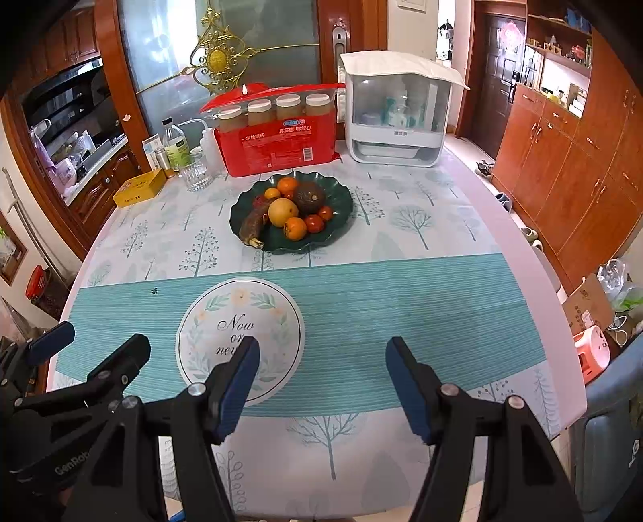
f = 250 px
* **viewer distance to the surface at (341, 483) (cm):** 21.2
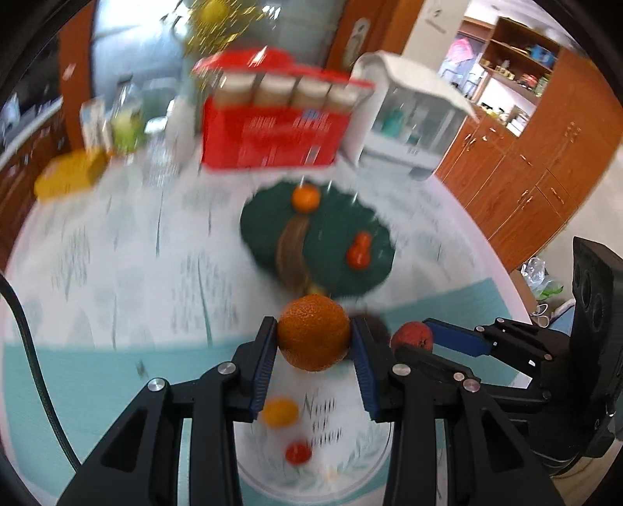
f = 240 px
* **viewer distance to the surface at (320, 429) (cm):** 21.8
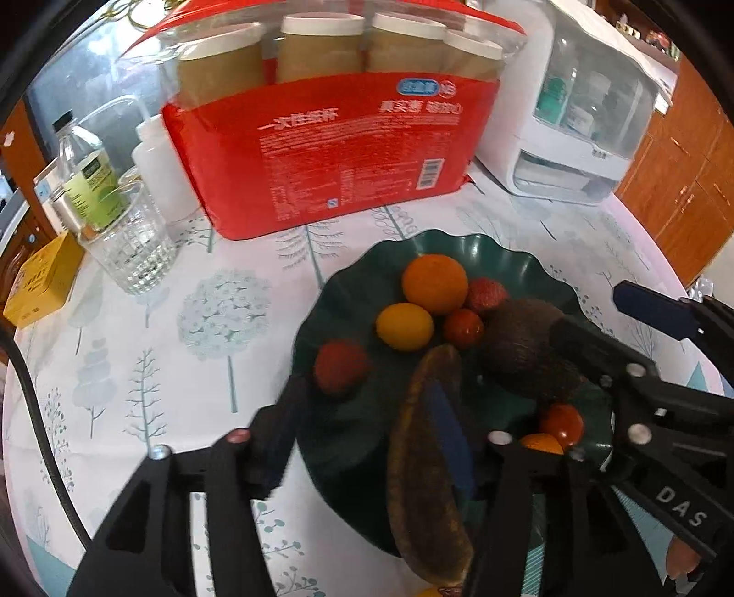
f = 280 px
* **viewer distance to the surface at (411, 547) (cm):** 9.7
